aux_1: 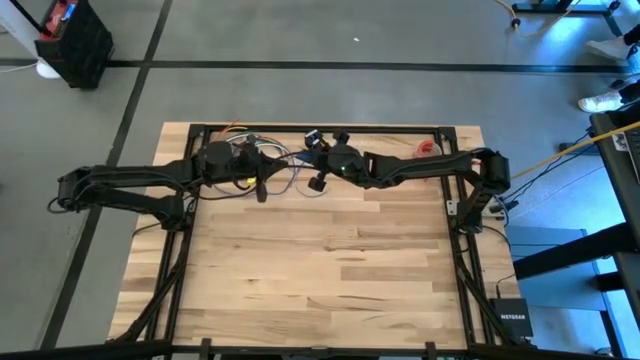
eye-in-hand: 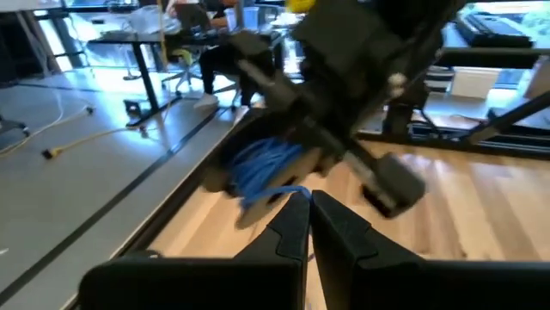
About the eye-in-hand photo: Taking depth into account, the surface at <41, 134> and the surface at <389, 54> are 347 cm apart.
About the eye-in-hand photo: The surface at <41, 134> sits 269 cm from the camera.
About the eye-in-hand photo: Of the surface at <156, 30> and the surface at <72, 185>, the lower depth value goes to the surface at <72, 185>.
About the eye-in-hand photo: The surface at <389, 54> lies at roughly 14 cm from the camera.
